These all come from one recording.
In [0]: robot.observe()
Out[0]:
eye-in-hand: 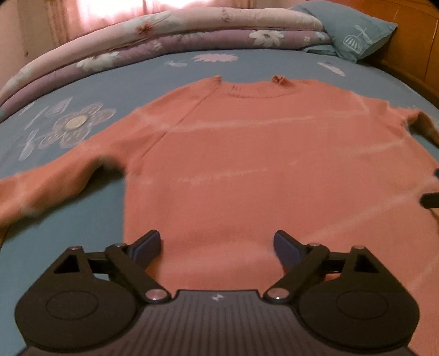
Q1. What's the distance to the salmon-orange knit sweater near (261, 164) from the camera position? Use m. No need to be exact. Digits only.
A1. 0.21

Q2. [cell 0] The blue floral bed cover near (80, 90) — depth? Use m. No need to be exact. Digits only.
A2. 0.51

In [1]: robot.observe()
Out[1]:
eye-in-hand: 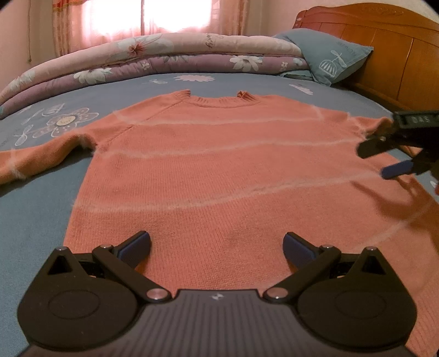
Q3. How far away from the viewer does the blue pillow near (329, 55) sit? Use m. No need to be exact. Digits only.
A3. 0.77

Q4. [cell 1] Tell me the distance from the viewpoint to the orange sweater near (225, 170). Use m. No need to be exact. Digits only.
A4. 0.21

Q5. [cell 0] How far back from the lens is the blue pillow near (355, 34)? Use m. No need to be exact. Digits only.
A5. 0.63

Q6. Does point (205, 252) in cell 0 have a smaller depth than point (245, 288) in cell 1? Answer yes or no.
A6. No.

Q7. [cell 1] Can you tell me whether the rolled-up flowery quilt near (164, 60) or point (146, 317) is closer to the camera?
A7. point (146, 317)

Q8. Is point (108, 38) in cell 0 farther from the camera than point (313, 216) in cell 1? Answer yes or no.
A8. Yes.

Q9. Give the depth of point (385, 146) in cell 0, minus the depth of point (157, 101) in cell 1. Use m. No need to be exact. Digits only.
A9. -0.15

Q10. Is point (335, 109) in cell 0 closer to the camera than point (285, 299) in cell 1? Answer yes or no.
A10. No.

